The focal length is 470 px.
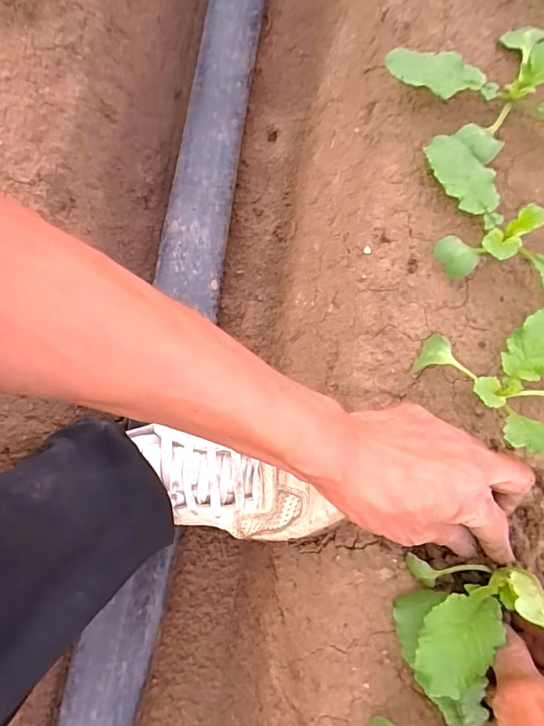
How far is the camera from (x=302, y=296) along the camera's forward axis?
468 millimetres

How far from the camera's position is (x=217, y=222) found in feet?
1.684

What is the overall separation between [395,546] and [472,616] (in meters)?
0.059

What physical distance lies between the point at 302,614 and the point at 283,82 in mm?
586

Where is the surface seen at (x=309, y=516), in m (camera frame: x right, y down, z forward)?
(0.025, 0.108, 0.325)

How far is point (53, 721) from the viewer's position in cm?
39.3

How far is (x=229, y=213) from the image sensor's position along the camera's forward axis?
0.526 meters

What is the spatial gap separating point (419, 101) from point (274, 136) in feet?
0.683

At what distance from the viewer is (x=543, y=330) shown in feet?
1.079

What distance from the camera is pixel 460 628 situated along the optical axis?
0.279 meters

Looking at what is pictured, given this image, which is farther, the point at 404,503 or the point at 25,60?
the point at 25,60

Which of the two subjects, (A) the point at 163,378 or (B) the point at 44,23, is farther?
(B) the point at 44,23

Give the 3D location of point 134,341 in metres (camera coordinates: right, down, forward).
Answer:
(-0.057, -0.008, 0.189)

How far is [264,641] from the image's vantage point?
373 mm

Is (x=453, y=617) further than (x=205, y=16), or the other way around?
(x=205, y=16)

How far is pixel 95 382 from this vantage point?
18.9cm

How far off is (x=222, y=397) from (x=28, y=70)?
380 mm

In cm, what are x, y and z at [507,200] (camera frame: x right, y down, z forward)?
(18.9, -13.0, 40.7)

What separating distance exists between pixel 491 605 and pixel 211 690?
0.275m

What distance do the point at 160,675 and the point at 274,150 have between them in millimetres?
573

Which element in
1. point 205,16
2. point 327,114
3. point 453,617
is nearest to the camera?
point 453,617

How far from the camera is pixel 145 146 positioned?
507 mm

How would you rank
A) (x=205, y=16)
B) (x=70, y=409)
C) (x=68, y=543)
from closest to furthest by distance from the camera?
(x=68, y=543), (x=70, y=409), (x=205, y=16)
